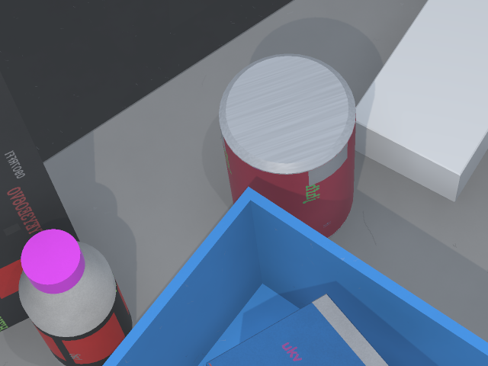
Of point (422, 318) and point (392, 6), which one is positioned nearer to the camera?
point (422, 318)

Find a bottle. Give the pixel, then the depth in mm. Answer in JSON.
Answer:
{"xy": [72, 299], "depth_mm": 634}

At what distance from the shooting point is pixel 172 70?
5.304 ft

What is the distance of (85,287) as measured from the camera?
636 millimetres

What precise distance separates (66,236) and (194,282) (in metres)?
0.07

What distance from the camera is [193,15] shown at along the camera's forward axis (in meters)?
1.65

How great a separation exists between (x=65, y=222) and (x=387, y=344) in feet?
0.61

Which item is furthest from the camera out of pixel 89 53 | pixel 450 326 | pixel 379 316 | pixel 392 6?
pixel 89 53

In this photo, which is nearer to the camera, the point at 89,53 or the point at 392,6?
the point at 392,6

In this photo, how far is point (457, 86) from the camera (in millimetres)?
748

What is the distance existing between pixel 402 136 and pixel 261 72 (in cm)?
10.8

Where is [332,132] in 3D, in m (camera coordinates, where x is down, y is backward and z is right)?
(-0.027, -0.659, 0.047)

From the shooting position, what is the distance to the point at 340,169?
26.71 inches

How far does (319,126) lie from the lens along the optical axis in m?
0.66

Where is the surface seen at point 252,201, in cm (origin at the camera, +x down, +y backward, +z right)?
(1.0, -63.4, 0.4)

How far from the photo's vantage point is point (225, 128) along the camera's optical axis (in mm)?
666

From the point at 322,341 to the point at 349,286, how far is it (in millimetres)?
52

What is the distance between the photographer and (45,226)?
658 millimetres
